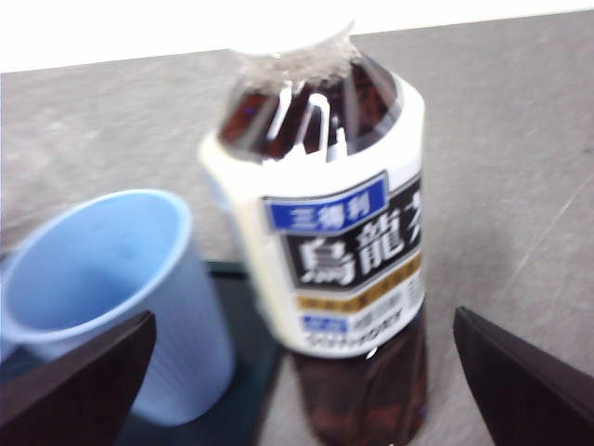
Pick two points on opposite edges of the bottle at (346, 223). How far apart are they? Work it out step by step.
Actual size ≈ 5.0 cm
Edge pixels: (235, 225), (420, 223)
Apparent size = sqrt((420 - 235)^2 + (225 - 223)^2) = 185 px
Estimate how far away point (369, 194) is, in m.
0.096
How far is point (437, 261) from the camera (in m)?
0.280
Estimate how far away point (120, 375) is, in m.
0.103
